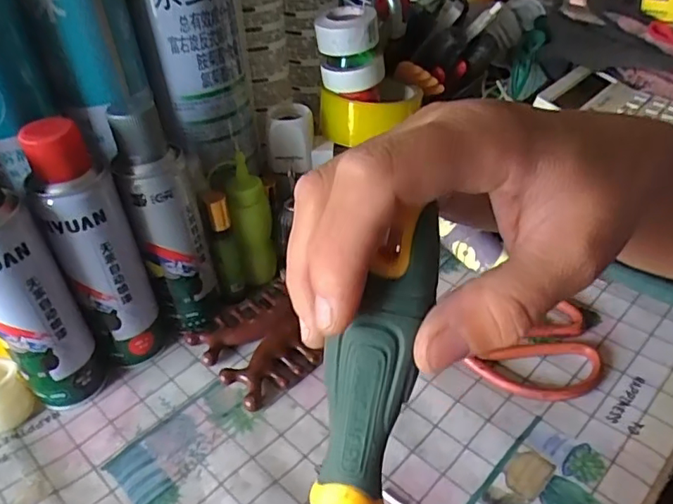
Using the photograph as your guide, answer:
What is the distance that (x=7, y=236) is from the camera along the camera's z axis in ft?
1.063

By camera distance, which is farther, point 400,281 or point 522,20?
point 522,20

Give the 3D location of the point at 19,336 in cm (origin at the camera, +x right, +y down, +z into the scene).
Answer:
(-20.2, 5.4, 35.7)

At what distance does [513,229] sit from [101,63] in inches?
12.23

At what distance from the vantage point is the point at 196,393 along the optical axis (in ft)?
1.358

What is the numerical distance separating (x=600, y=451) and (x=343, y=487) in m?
0.252

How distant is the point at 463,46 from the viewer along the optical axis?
0.529 meters

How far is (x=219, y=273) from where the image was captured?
462mm

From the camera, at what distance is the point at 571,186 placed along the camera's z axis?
16.2 cm

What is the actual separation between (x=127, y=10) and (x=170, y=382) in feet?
0.869

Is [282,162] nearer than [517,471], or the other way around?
[517,471]

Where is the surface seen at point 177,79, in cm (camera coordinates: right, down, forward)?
(-11.7, -12.6, 40.9)

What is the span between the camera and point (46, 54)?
1.170 feet

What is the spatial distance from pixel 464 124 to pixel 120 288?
0.310 m

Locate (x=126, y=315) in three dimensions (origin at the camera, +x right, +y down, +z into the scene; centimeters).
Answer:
(-15.2, 4.6, 40.5)

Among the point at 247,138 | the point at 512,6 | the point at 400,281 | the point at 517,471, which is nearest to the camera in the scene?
the point at 400,281

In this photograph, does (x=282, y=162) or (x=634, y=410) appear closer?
(x=634, y=410)

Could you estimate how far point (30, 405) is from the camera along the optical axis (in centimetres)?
40.0

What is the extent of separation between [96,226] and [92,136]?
0.077 metres

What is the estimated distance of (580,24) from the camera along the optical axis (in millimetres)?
598

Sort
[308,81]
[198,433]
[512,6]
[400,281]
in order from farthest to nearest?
1. [512,6]
2. [308,81]
3. [198,433]
4. [400,281]

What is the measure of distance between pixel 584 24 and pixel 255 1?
1.206 ft

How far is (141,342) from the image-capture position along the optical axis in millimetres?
424
